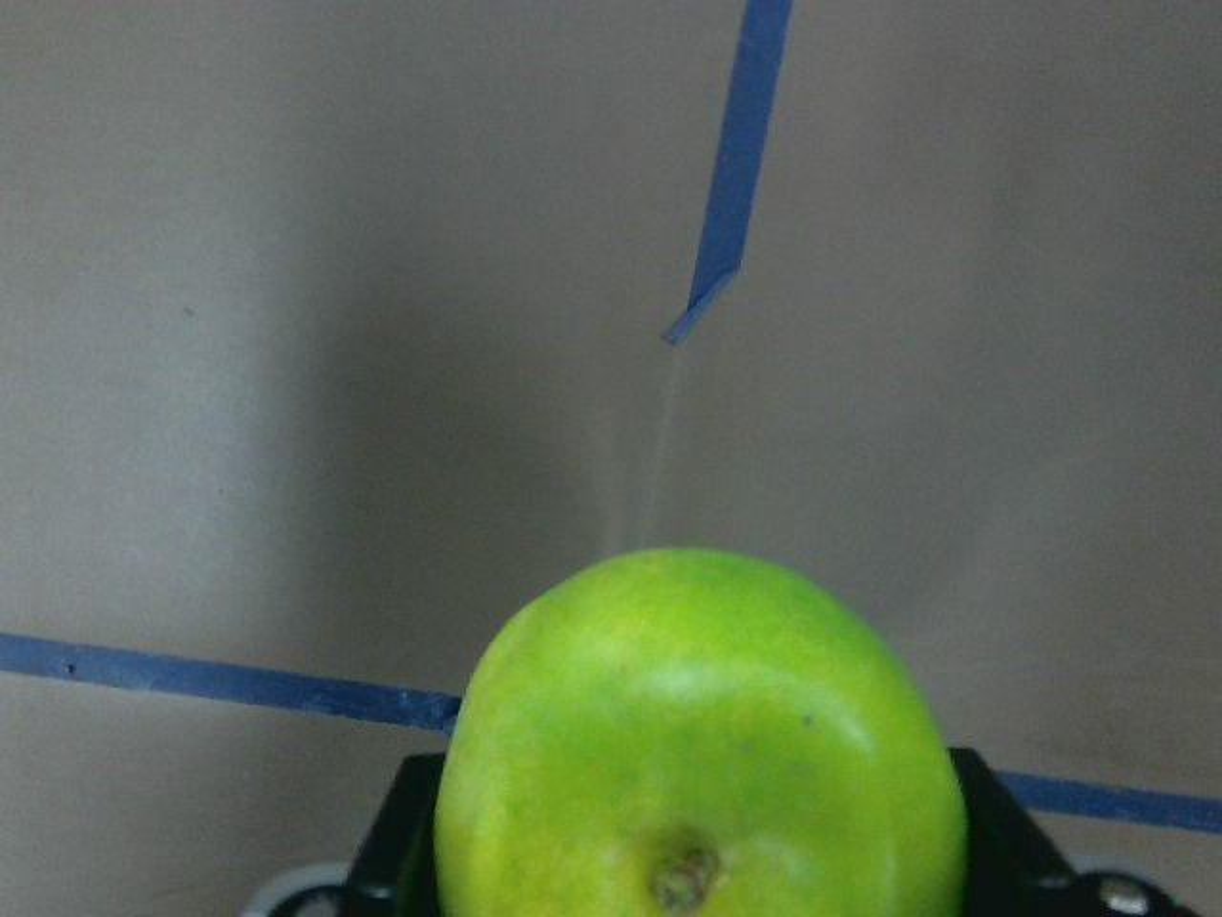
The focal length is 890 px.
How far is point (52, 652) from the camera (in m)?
0.213
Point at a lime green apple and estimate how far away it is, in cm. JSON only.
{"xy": [690, 736], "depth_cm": 11.6}
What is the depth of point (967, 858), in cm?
12.7
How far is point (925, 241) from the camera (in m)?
0.196
